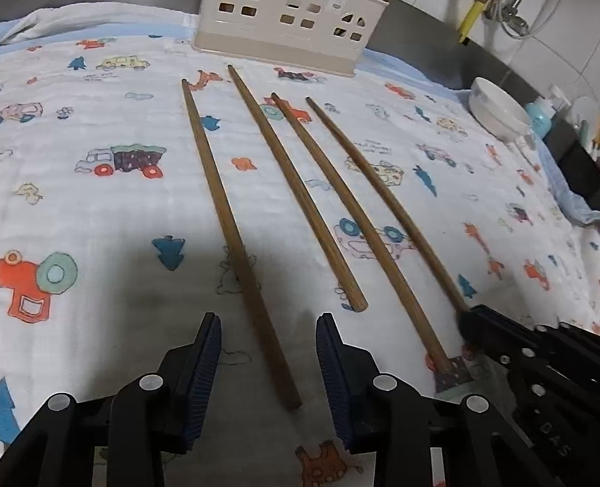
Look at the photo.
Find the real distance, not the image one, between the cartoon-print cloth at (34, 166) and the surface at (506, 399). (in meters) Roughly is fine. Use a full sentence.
Going straight from the cartoon-print cloth at (34, 166) to the surface at (506, 399) covers 0.32 m.

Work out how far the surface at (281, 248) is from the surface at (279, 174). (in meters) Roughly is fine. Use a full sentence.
The estimated distance from the surface at (279, 174) to the surface at (281, 248) is 0.06 m.

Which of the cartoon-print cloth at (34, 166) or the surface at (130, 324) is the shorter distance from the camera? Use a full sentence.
Between the surface at (130, 324) and the cartoon-print cloth at (34, 166), the nearer to the camera turns out to be the surface at (130, 324).

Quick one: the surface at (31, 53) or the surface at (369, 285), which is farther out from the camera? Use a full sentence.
Of the surface at (369, 285) and the surface at (31, 53), the more distant from the viewpoint is the surface at (31, 53).

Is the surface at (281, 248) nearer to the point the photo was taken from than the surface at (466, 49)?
Yes.

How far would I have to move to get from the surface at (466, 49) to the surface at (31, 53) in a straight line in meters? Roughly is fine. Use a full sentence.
The distance of the surface at (466, 49) from the surface at (31, 53) is about 0.68 m.

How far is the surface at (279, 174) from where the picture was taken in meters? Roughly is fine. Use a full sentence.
The surface at (279, 174) has a depth from the camera of 0.19 m.

